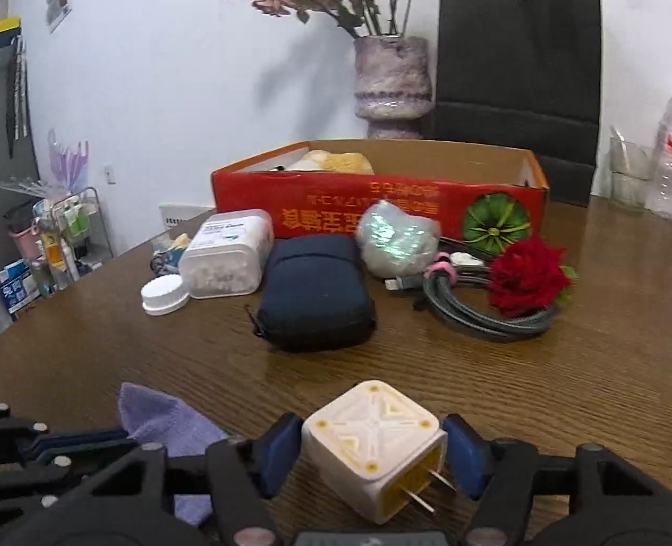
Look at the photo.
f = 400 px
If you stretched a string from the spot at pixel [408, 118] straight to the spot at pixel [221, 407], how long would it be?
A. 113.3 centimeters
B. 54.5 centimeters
B. 54.5 centimeters
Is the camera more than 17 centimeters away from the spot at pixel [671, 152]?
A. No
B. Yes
B. Yes
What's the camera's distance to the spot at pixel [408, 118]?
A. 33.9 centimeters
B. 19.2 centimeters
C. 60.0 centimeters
C. 60.0 centimeters
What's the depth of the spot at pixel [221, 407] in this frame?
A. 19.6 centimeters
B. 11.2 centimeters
A. 19.6 centimeters
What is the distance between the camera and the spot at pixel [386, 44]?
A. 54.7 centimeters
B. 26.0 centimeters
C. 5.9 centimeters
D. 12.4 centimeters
A. 54.7 centimeters
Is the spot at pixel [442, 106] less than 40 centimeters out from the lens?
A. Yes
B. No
B. No
